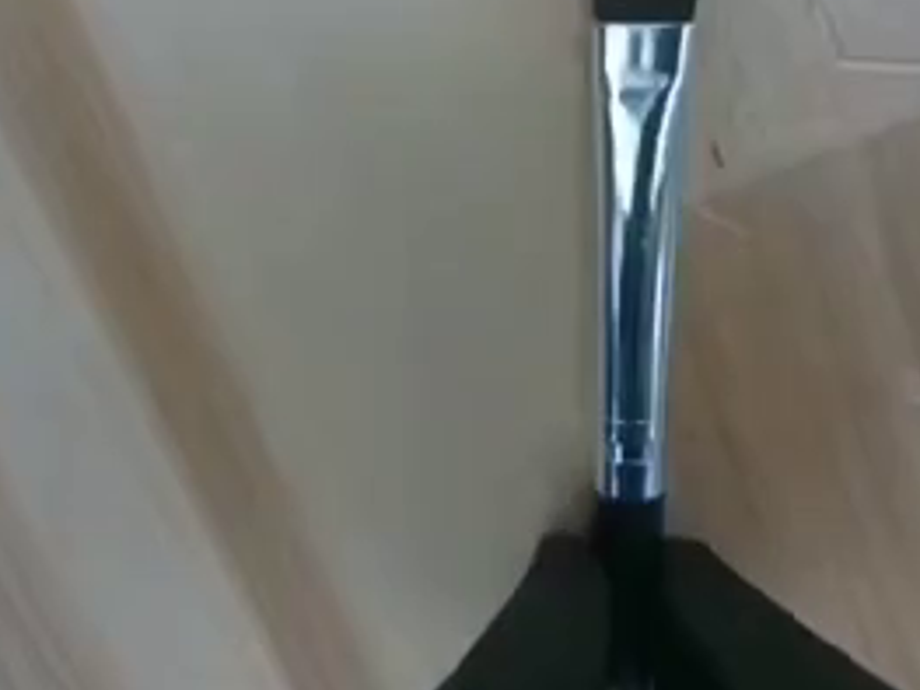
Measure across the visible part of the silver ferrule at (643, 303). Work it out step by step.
Real size ≈ 3.3 cm
Edges: (643, 26), (643, 499)
Size in pixels = 499 - 26 = 473 px
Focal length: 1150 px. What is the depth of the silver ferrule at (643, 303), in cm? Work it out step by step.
Depth = focal length * real size / size in pixels = 1150 * 3.3 / 473 = 8.0 cm
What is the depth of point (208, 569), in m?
0.08
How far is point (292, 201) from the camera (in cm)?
7.6
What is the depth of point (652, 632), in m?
0.09
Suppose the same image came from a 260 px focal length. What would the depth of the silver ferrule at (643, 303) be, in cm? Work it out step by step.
Depth = focal length * real size / size in pixels = 260 * 3.3 / 473 = 1.8 cm
